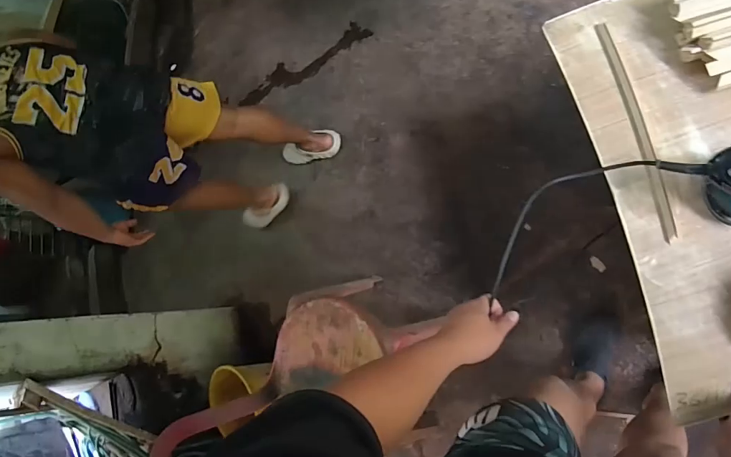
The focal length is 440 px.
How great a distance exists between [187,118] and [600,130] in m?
1.135

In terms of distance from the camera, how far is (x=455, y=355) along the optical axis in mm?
516

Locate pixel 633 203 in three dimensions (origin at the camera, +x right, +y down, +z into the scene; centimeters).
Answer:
(41.3, -5.1, 60.0)

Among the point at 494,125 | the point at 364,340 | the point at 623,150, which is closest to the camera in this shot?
the point at 623,150

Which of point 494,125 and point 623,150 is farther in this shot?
point 494,125

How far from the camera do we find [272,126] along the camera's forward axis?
1.431 m

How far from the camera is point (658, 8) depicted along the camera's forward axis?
575 millimetres

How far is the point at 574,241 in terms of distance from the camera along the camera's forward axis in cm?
115.4

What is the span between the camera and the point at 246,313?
1.976 meters

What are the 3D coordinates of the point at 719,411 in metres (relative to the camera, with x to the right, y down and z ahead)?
(0.547, 0.273, 0.478)

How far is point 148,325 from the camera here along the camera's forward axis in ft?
5.174

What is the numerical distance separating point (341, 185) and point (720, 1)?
55.00 inches

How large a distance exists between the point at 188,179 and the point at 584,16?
1.240 metres

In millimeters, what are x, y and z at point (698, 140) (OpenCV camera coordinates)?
(508, -158, 538)

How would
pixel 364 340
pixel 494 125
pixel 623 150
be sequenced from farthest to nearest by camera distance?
pixel 494 125
pixel 364 340
pixel 623 150

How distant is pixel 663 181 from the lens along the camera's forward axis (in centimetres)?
56.2

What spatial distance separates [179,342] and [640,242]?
1.735 m

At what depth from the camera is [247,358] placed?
1.756 metres

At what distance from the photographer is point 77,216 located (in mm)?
1062

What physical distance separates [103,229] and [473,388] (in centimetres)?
122.0

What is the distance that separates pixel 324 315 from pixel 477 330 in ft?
1.965

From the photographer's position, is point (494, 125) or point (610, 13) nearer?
point (610, 13)
